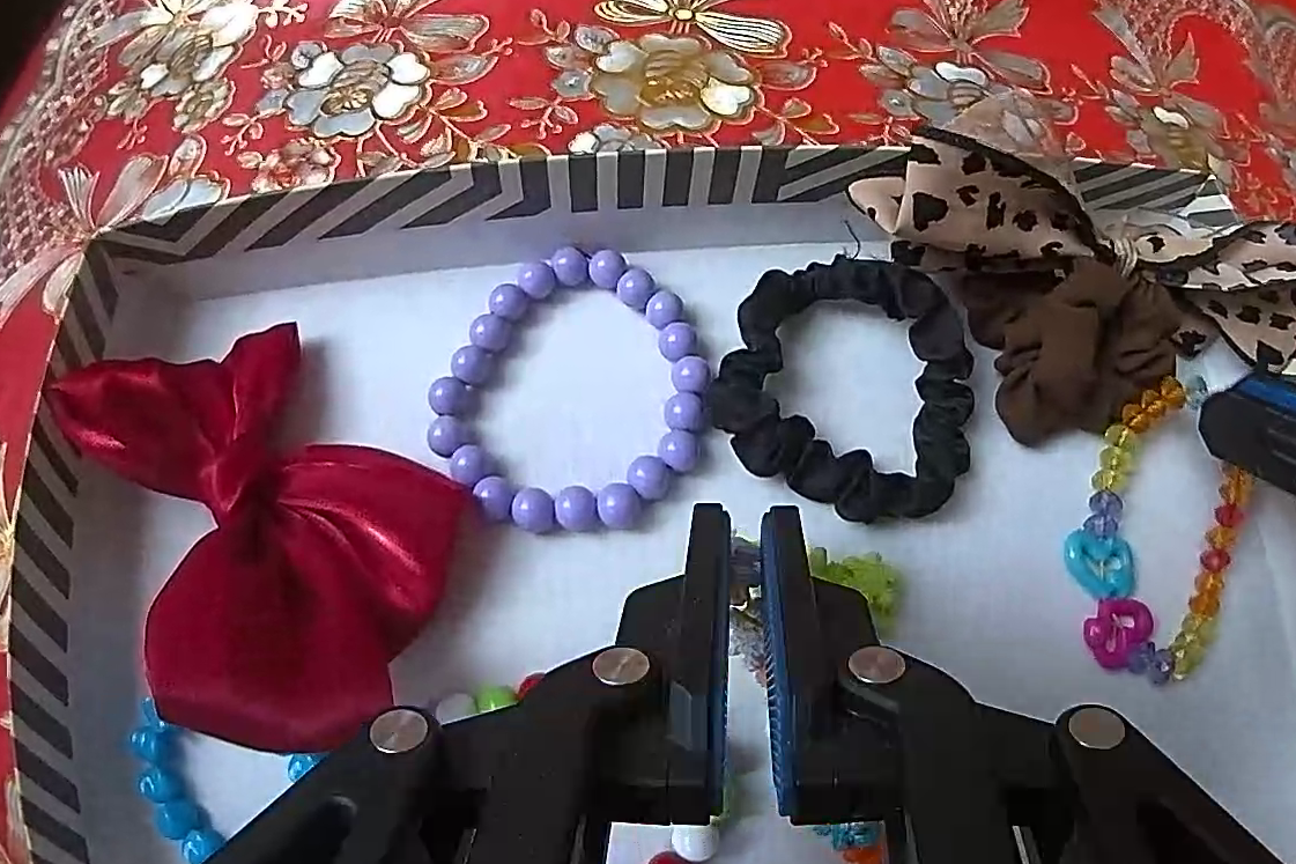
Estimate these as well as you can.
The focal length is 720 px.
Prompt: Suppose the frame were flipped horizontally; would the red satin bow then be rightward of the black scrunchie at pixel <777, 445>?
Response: Yes.

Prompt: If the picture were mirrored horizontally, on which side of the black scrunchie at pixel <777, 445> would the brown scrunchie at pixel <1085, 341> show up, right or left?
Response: Left.

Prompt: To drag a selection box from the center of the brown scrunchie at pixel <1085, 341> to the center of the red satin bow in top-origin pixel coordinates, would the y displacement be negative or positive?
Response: Positive.

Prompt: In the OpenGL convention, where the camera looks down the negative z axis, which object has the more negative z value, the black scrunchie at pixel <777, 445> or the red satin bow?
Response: The black scrunchie.

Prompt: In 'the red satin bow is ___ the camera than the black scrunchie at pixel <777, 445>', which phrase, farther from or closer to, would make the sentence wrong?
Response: Farther from.

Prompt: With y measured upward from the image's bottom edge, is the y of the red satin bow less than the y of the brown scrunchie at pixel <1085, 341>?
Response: Yes.

